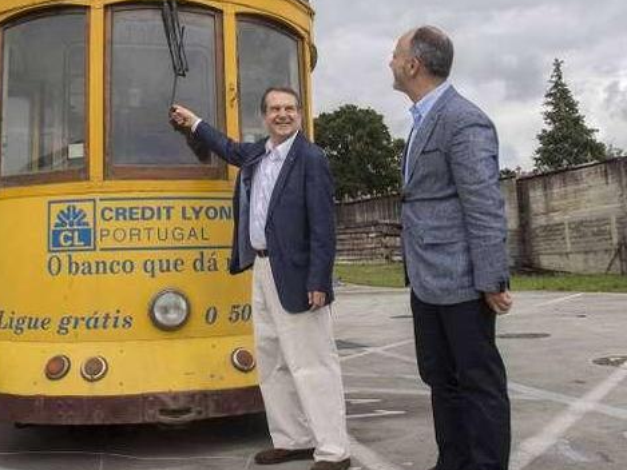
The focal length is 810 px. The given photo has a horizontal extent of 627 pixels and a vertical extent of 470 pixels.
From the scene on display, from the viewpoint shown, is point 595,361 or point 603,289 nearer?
point 595,361

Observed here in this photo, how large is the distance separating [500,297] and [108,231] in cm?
226

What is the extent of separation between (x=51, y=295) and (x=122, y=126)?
1.06m

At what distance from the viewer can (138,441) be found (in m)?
5.17

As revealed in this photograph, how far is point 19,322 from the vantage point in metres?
4.49

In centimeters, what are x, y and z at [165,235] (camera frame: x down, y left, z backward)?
(0, 84, -456)

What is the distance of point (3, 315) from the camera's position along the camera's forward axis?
15.0 feet

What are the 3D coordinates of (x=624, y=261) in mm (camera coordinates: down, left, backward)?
(776, -9371, -24964)

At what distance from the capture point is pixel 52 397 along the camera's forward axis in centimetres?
430

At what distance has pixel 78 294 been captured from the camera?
4.43 metres

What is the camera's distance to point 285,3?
5296 millimetres

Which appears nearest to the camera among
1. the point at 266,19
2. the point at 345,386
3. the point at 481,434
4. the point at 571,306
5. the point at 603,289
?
the point at 481,434

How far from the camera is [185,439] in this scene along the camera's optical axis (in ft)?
16.9

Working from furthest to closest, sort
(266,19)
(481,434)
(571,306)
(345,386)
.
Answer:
(571,306), (345,386), (266,19), (481,434)

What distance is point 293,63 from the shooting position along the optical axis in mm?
5354

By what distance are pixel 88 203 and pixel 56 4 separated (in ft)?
4.16

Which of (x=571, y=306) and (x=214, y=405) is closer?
(x=214, y=405)

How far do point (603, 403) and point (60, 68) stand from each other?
434 centimetres

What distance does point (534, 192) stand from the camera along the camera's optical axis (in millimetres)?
27986

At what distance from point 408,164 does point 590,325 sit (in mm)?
8771

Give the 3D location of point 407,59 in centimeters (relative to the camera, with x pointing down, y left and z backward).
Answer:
(-79, -42, -366)

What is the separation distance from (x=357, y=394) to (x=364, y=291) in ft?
56.3

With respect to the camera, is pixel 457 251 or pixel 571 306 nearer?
pixel 457 251
